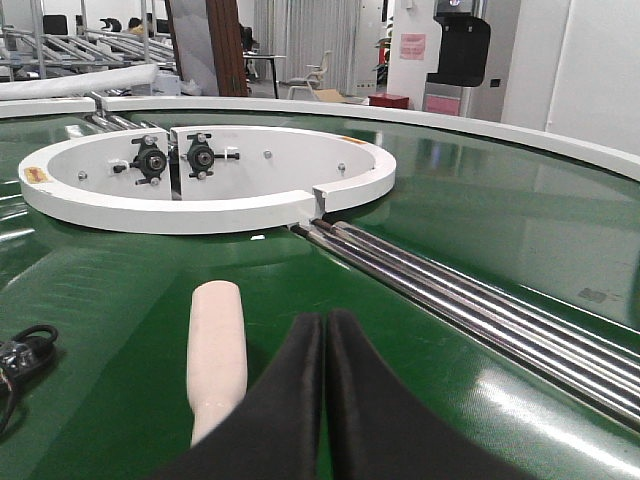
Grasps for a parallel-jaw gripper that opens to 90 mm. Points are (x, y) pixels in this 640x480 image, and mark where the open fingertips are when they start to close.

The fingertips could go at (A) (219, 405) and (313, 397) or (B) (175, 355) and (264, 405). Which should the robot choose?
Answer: B

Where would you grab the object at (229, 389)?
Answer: [[172, 378], [261, 370]]

